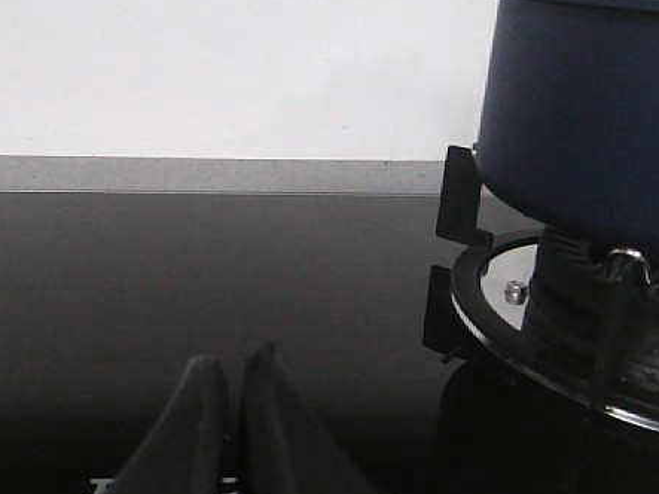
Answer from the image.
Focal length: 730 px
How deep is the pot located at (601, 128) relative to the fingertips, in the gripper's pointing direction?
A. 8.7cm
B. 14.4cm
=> B.
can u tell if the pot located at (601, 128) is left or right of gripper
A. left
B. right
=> B.
